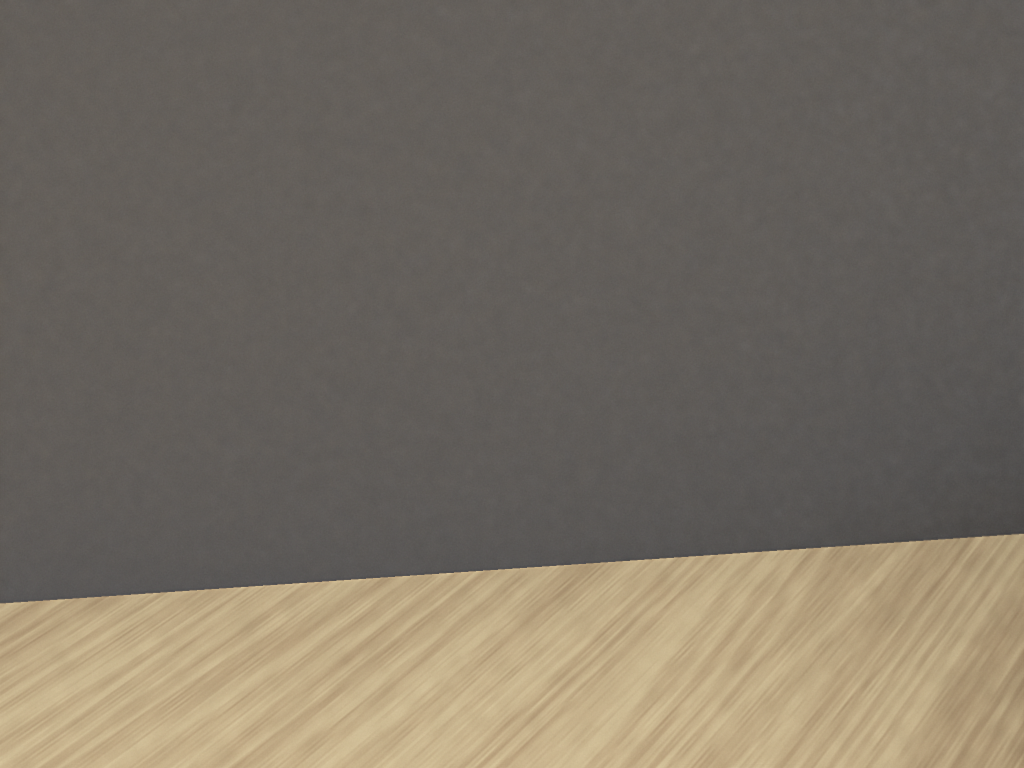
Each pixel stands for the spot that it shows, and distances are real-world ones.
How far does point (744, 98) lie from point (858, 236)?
3.6 centimetres

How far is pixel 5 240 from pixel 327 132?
0.05 m

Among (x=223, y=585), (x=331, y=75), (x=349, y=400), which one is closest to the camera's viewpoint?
(x=331, y=75)

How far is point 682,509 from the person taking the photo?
0.20m

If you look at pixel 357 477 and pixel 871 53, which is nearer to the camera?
pixel 871 53

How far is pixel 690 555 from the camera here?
211 millimetres

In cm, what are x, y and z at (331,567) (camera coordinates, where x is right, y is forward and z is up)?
(-4.2, 20.0, -4.3)

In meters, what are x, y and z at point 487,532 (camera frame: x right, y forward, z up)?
(-0.006, 0.195, -0.034)

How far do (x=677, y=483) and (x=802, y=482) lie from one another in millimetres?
29

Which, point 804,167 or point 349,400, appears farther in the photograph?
point 349,400

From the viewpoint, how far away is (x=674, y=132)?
124 mm

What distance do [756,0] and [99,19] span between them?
0.08 m

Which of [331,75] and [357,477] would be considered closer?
[331,75]

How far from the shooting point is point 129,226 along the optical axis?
126mm

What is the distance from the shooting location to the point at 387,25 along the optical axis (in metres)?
0.11

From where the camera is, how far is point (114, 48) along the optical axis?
10.7 centimetres

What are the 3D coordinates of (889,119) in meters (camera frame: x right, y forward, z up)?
(0.055, 0.125, 0.039)

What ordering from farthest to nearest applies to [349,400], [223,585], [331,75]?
[223,585]
[349,400]
[331,75]

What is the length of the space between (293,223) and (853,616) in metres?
0.16

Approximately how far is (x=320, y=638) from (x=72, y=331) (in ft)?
0.30

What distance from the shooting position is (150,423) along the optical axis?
15.8 centimetres

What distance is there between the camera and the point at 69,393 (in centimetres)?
15.0

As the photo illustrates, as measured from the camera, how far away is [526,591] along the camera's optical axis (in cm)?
20.4
